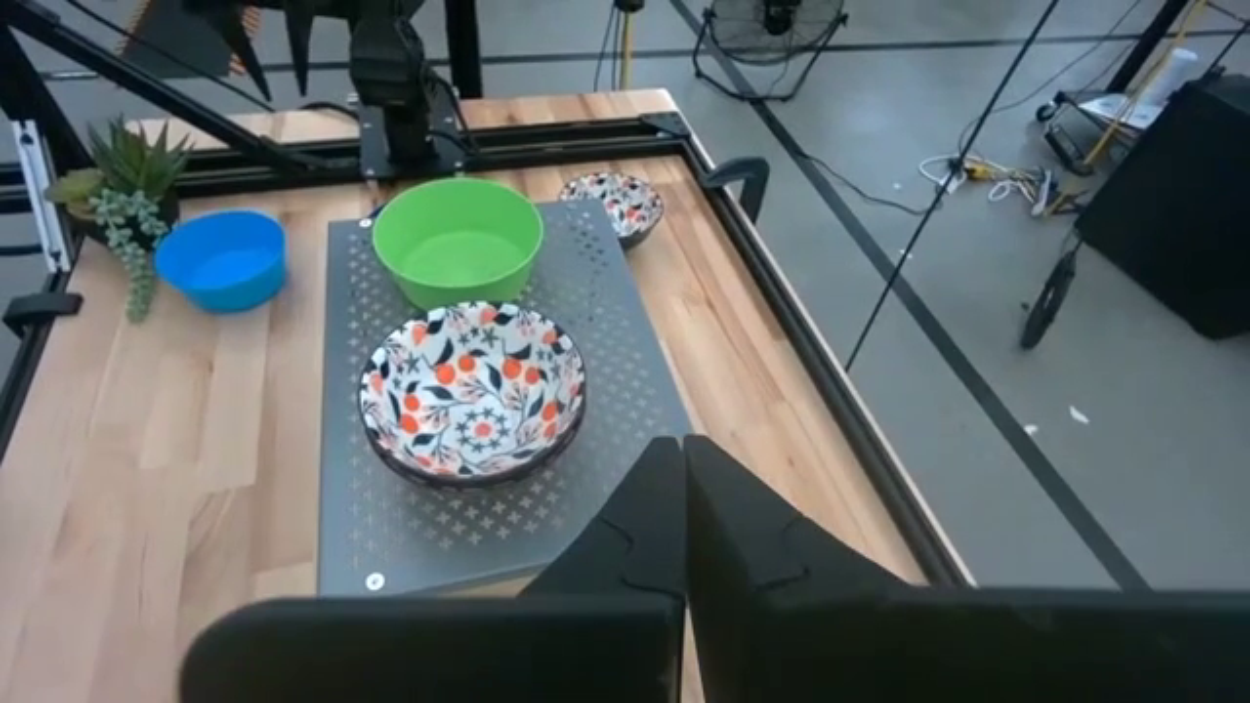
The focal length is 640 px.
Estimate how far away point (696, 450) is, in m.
0.097
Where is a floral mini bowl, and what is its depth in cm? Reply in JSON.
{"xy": [627, 194], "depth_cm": 76.0}
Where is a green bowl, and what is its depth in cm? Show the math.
Location: (458, 227)
Endpoints: (376, 251), (541, 232)
Apparent size = sqrt((541 - 376)^2 + (251 - 232)^2) = 166 px
Actual size ≈ 11.9 cm
Depth = focal length * actual size / apparent size = 640 * 11.9 / 166 = 45.9 cm
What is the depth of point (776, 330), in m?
0.695
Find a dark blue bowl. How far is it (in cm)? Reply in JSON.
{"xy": [223, 250], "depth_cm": 67.2}
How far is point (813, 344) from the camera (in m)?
0.671
